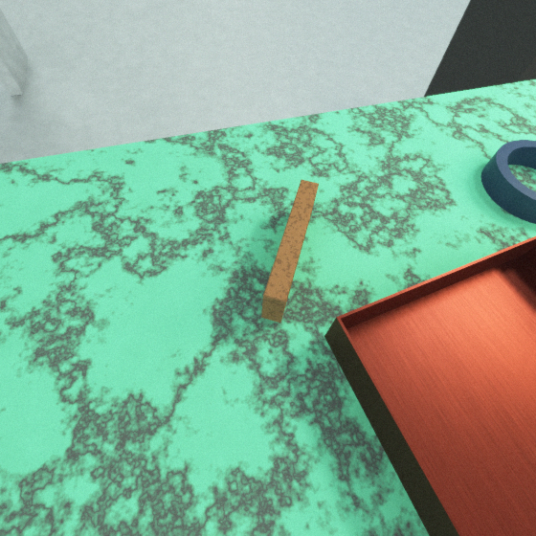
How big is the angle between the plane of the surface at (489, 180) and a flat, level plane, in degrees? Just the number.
90
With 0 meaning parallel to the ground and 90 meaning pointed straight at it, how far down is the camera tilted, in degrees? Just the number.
59
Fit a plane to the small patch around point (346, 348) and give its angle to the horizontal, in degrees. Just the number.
90
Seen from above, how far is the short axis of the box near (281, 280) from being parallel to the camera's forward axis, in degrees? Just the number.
74
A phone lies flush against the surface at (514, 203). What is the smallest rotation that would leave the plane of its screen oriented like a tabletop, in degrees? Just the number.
90
